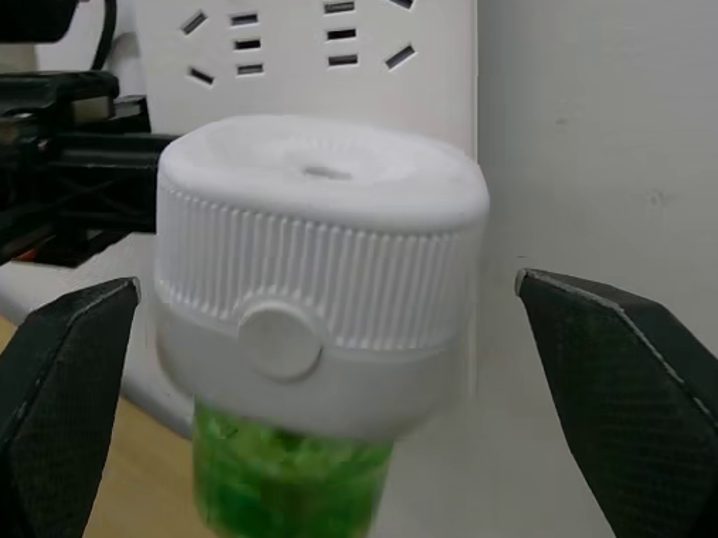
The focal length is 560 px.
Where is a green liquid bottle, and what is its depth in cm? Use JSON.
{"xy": [283, 477], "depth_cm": 9.9}
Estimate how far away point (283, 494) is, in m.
0.10
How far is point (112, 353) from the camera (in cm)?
9.0
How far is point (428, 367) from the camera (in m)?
0.09
